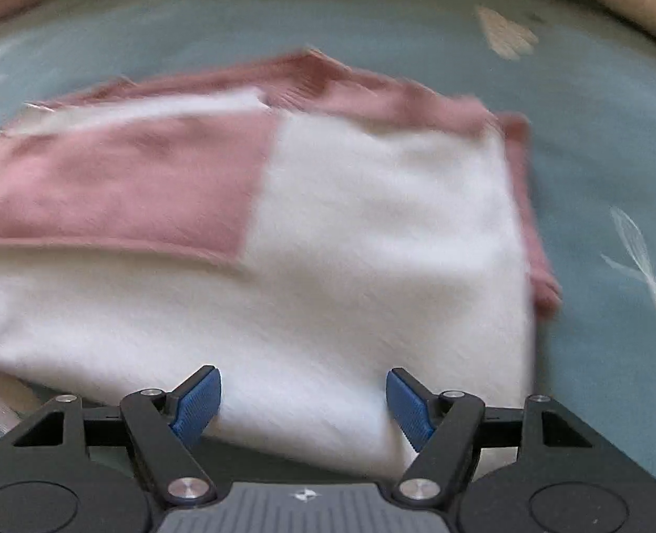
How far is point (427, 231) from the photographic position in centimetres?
19.2

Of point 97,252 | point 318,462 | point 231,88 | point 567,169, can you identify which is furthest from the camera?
point 231,88

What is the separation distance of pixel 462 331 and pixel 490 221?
2.52 inches

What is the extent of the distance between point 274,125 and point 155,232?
0.10m

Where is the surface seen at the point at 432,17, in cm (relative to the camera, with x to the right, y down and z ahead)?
(12.3, -28.5, 37.3)

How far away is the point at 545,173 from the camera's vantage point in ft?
0.80

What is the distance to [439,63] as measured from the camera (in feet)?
1.03

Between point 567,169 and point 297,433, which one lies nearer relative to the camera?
point 297,433

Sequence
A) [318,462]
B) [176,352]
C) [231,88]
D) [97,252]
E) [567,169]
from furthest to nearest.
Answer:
[231,88]
[567,169]
[97,252]
[176,352]
[318,462]

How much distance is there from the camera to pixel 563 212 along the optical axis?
8.95 inches

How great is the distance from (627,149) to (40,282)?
0.47 m

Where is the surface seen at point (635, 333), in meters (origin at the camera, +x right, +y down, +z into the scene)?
(0.187, 0.037, 0.181)

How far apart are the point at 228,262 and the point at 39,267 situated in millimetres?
133

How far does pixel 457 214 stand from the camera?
0.644ft

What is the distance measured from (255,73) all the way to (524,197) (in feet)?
0.75

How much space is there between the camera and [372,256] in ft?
0.61

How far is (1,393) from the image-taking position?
0.16 m

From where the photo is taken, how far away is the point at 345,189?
0.679 feet

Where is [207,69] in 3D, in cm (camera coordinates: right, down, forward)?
(-10.7, -18.1, 31.6)

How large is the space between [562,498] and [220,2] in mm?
565

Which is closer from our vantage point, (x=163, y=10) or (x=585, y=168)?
(x=585, y=168)

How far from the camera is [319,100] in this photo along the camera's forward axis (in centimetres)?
26.6
